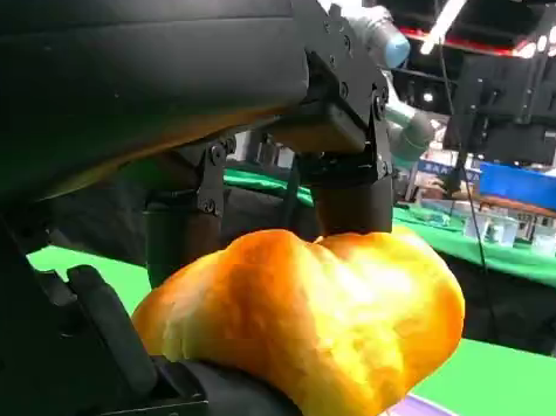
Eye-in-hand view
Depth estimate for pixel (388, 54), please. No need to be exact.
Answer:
Estimated at 1.8 meters.
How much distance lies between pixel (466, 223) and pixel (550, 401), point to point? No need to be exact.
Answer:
Around 0.6 meters.
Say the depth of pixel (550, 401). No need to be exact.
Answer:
About 0.4 meters.
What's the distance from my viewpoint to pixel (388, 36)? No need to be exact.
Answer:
Looks like 1.8 meters.
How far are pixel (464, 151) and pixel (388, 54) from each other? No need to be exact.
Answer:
Estimated: 0.9 meters.
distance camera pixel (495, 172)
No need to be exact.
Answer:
I'd say 1.0 meters.
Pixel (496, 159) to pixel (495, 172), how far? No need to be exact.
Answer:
That's roughly 1.5 meters.
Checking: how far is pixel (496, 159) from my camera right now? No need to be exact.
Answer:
About 2.4 meters from the camera.
